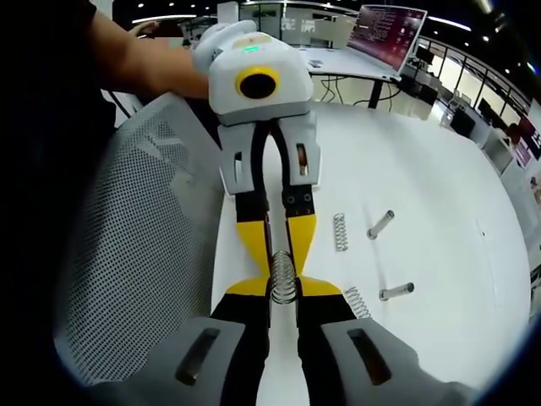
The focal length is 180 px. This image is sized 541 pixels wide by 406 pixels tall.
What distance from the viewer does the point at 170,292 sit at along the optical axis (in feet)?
0.519

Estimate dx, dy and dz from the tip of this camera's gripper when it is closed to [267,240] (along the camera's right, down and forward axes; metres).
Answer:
(-0.011, -0.031, 0.004)

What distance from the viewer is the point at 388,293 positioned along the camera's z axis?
163 mm

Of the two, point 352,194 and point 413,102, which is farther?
point 413,102

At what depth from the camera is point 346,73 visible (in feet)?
1.012

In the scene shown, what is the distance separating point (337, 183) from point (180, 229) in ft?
0.821

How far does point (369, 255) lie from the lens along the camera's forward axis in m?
0.212

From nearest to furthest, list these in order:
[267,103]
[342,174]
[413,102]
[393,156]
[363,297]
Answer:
1. [267,103]
2. [363,297]
3. [342,174]
4. [393,156]
5. [413,102]

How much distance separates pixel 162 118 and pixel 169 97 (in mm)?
36

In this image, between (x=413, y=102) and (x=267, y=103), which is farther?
(x=413, y=102)

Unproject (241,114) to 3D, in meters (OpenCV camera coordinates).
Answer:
(-0.027, -0.063, 0.122)

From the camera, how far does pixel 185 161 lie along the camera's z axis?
23.1 cm

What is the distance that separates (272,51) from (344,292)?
0.794ft

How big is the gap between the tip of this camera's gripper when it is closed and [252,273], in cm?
8.8

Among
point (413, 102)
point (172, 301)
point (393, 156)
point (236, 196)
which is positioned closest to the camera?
point (236, 196)

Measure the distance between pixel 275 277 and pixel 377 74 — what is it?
467 millimetres

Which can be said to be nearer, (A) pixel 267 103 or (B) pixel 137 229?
(A) pixel 267 103

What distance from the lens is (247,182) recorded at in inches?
5.22

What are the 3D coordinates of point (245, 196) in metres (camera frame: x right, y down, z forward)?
(-0.024, -0.002, 0.132)

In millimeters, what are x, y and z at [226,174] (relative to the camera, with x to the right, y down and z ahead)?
(-40, -19, 134)

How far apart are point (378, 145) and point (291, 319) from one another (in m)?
0.394

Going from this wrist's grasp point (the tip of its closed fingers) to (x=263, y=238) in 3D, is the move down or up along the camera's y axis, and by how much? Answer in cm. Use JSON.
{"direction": "up", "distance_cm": 3.3}

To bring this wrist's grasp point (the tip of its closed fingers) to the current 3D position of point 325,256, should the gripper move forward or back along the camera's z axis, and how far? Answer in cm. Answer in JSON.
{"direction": "forward", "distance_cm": 8.9}

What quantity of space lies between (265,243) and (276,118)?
0.097 metres

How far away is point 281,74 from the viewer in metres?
0.090

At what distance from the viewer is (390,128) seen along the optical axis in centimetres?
41.4

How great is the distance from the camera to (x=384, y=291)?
0.175 meters
